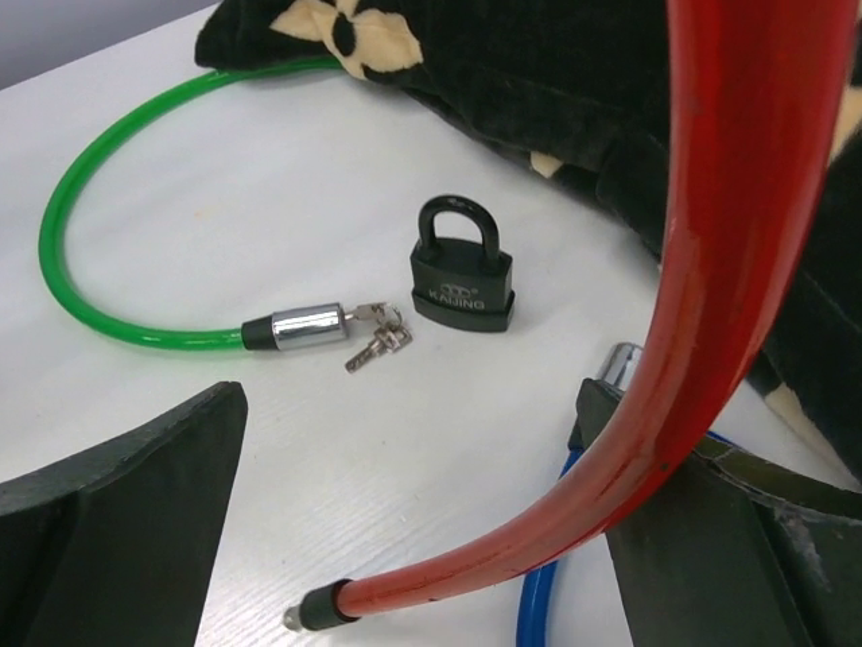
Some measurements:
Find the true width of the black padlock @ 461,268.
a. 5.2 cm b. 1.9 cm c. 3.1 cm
a
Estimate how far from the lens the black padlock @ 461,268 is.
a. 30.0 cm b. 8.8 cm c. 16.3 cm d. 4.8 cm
a
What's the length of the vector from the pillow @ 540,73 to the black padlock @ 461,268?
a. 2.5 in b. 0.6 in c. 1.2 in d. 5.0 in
d
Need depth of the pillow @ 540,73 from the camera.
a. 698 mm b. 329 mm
b
